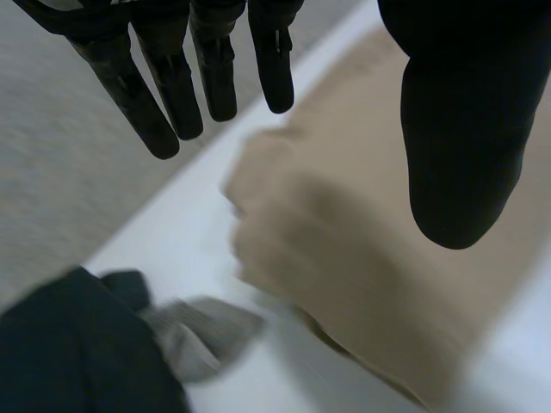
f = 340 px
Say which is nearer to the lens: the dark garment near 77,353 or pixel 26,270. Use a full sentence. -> Of the dark garment near 77,353 and pixel 26,270, nearest the camera position is the dark garment near 77,353.
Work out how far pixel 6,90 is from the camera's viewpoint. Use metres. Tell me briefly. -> The distance from the camera to pixel 6,90 is 0.489 metres.
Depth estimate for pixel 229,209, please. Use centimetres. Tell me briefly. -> Pixel 229,209 has a depth from the camera of 43.2 centimetres.
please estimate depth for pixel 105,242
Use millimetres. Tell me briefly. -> The distance between the lens and pixel 105,242 is 625 millimetres.
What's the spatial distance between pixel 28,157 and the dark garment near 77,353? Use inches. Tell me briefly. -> Straight-line distance, pixel 28,157 to the dark garment near 77,353: 15.6 inches.
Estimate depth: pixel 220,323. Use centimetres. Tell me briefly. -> In camera coordinates, pixel 220,323 has a depth of 27.6 centimetres.
